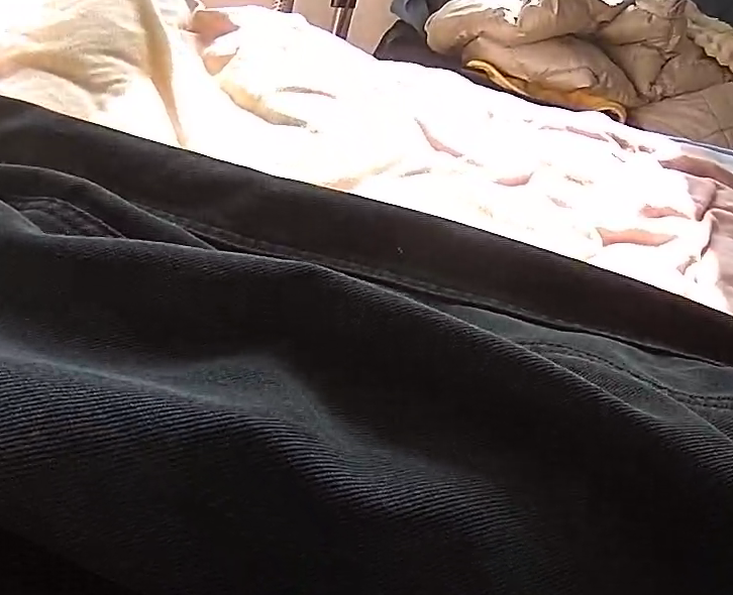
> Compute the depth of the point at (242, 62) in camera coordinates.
It's roughly 0.482 m from the lens.
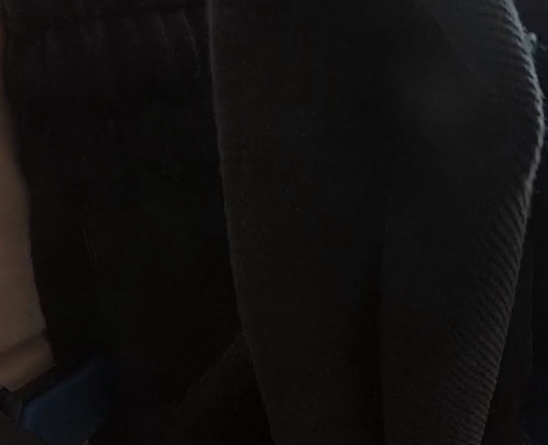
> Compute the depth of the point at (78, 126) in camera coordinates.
It's roughly 0.114 m from the lens.
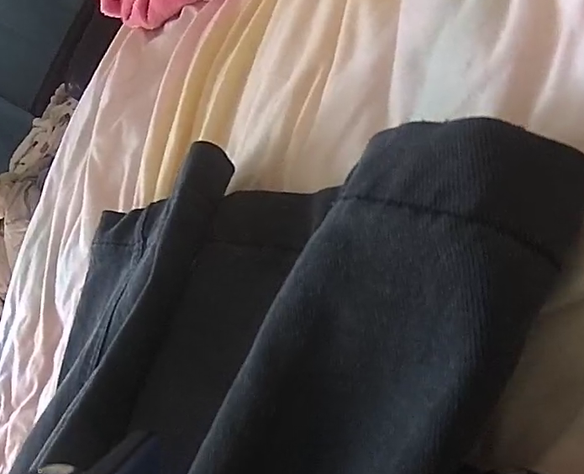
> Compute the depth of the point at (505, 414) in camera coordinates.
It's roughly 0.136 m from the lens.
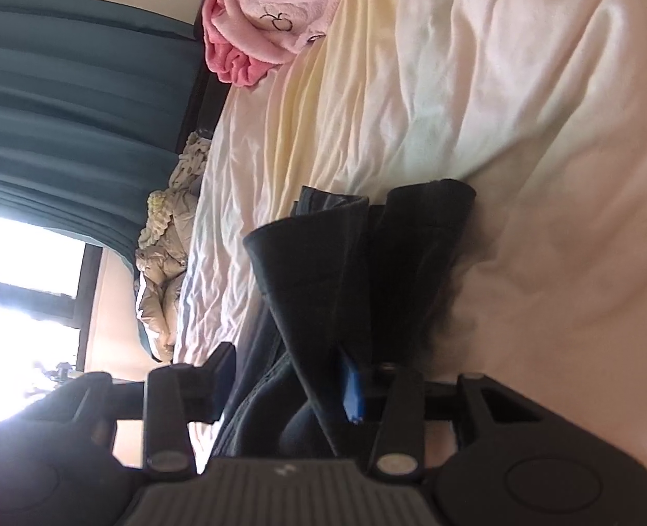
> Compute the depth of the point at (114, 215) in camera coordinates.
It's roughly 1.524 m from the lens.
